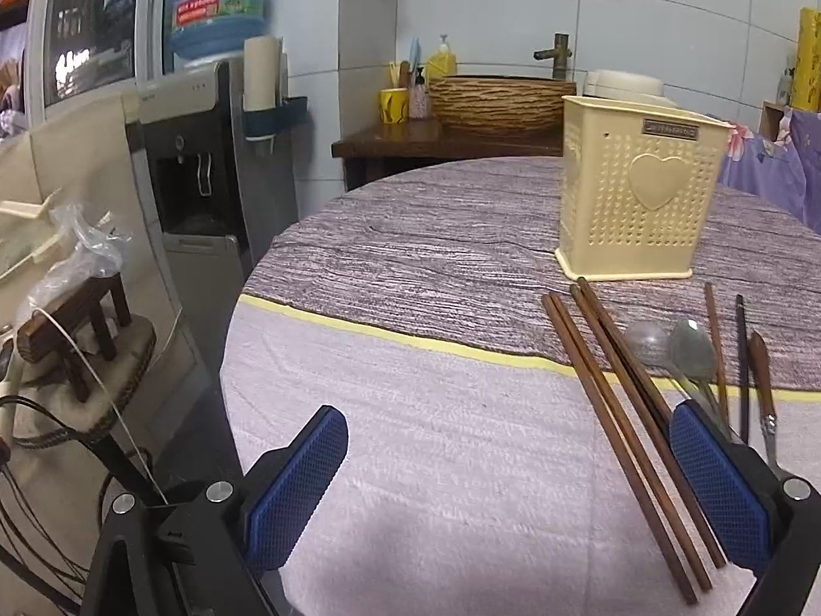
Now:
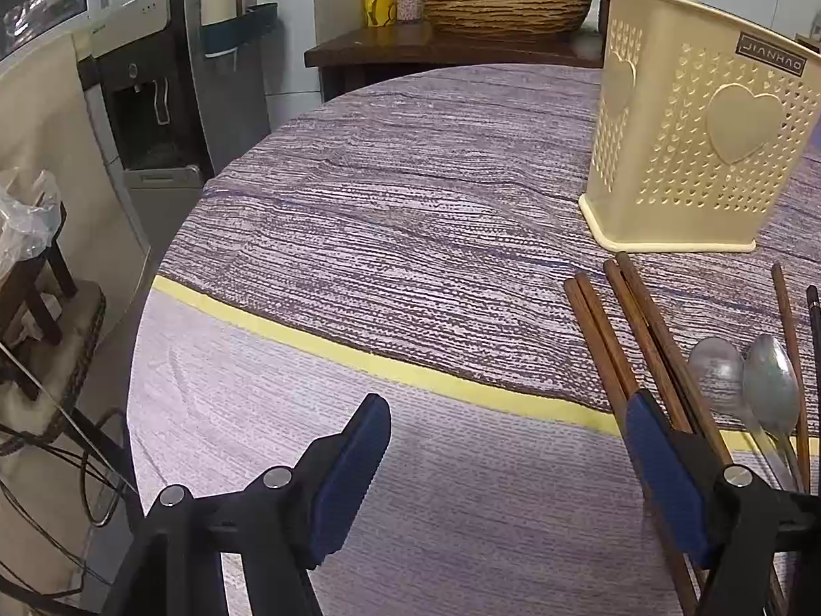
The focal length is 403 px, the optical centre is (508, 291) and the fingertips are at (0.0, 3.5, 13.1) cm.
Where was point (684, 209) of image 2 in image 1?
[626, 247]
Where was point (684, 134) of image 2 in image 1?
[615, 193]
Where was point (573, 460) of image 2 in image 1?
[545, 388]
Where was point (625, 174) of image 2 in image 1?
[580, 226]
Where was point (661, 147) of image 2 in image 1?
[600, 204]
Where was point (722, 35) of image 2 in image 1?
[631, 123]
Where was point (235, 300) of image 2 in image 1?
[312, 309]
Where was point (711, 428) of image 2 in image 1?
[645, 377]
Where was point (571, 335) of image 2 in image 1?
[545, 326]
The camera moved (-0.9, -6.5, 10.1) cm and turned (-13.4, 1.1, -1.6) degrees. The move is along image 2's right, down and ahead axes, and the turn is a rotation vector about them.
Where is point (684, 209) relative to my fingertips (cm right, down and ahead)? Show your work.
Match in image 1: (626, 247)
Lens distortion: too large to triangulate
Depth ≈ 22.9 cm
Right of the camera ≈ 10.9 cm
Down from the camera ≈ -5.1 cm
From the fingertips = (right, down, depth) - fingertips = (10.9, -5.1, 22.9) - (0.0, 3.5, 13.1) = (10.9, -8.6, 9.8) cm
Between the fingers? no
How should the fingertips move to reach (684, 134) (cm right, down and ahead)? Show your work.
Match in image 1: (615, 193)
Lens distortion: too large to triangulate
Depth ≈ 18.7 cm
Right of the camera ≈ 9.3 cm
Down from the camera ≈ -8.3 cm
From the fingertips = (right, down, depth) - fingertips = (9.3, -8.3, 18.7) - (0.0, 3.5, 13.1) = (9.3, -11.8, 5.6) cm
Between the fingers? no
